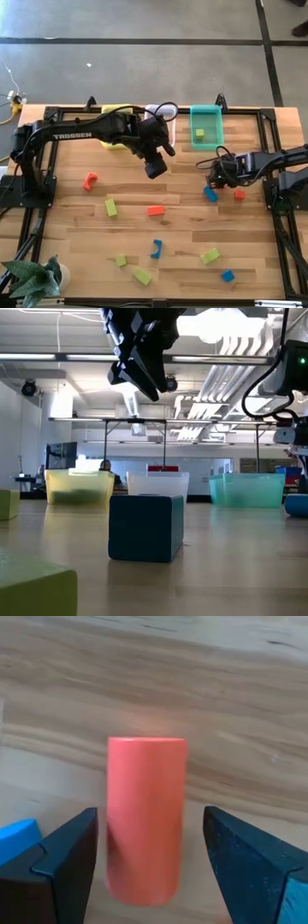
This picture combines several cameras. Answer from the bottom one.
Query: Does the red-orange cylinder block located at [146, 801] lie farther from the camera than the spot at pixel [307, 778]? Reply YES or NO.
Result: NO
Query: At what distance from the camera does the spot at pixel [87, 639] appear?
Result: 0.121 meters
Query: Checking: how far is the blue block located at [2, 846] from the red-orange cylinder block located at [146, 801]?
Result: 0.065 meters
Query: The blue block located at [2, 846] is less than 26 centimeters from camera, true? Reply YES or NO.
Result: YES
